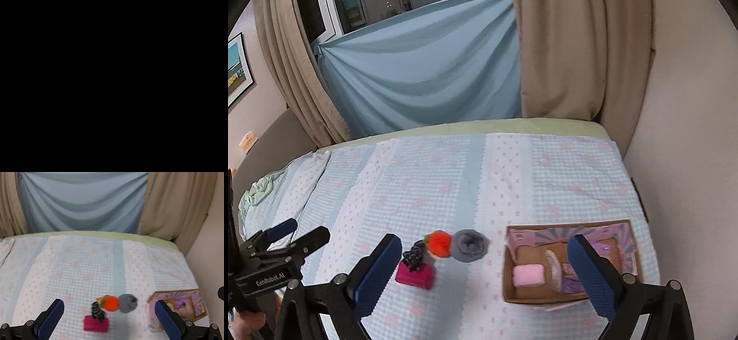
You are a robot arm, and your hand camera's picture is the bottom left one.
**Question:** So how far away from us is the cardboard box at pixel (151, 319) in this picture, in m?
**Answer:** I'd estimate 0.416 m.

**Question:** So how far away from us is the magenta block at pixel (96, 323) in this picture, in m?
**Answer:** I'd estimate 0.390 m.

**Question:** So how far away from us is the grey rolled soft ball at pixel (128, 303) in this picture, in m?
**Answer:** I'd estimate 0.433 m.

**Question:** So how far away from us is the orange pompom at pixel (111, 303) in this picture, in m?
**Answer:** I'd estimate 0.446 m.

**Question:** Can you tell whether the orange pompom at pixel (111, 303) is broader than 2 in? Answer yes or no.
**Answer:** yes

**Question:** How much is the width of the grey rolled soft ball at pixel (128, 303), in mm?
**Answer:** About 84 mm across.

